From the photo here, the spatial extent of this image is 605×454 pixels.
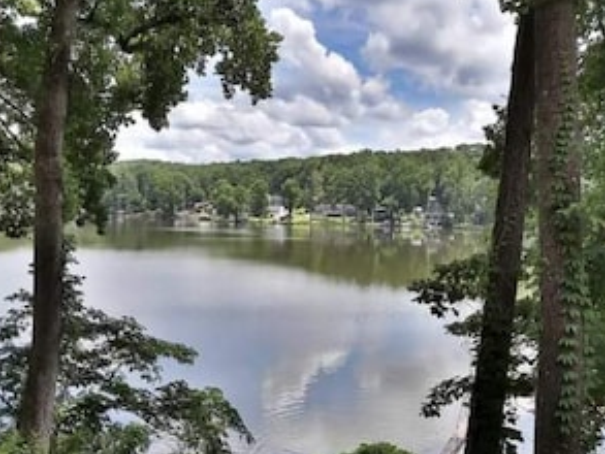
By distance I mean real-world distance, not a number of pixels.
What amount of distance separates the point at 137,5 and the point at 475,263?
5.30 meters

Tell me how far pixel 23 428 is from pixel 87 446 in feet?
4.18

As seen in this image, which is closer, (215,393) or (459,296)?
(459,296)

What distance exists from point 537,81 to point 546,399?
1.88 m

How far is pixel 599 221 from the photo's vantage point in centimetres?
401

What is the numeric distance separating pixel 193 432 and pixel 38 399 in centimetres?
235

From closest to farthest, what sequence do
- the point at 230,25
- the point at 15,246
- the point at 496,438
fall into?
the point at 496,438 < the point at 230,25 < the point at 15,246

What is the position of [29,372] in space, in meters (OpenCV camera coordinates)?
(-2.77, 1.48, 7.04)

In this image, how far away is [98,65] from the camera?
886 cm

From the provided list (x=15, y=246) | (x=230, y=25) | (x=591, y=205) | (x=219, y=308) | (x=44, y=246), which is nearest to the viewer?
(x=591, y=205)

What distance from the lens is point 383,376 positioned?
1709 centimetres

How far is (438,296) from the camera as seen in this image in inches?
284

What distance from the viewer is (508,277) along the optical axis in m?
5.90

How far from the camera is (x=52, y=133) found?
22.5 ft

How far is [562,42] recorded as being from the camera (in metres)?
4.05

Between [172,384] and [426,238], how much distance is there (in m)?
60.1

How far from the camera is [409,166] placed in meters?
77.3

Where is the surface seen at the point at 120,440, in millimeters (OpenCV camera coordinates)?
(-2088, 2454, 7991)

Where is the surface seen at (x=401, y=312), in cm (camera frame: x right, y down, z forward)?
(370, 319, 2581)

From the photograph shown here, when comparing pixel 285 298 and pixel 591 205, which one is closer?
pixel 591 205

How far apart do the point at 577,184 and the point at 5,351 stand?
8367 mm

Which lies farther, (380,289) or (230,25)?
(380,289)

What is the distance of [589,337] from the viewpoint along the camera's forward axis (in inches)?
168
